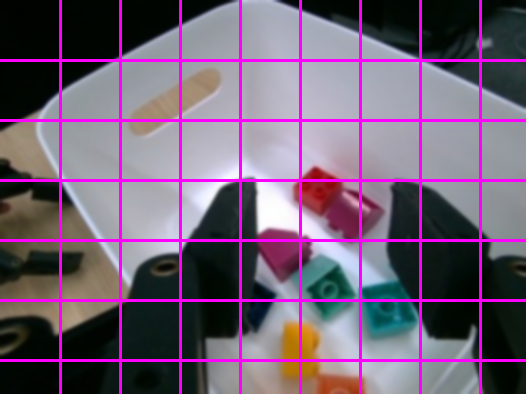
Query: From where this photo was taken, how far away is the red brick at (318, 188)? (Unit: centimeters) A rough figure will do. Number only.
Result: 30
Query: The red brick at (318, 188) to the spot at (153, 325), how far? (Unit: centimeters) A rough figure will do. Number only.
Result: 25
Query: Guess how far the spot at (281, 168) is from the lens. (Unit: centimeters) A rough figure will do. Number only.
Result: 35
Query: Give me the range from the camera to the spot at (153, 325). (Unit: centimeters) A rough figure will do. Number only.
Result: 6
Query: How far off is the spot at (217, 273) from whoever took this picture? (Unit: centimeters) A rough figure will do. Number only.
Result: 8
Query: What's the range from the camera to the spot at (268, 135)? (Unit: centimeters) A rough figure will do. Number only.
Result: 35
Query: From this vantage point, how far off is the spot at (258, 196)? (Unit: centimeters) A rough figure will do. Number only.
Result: 34
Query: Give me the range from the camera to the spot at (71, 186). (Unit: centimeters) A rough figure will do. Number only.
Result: 18
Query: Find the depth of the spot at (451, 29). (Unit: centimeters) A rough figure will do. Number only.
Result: 142
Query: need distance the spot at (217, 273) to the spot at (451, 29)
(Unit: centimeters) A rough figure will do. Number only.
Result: 172
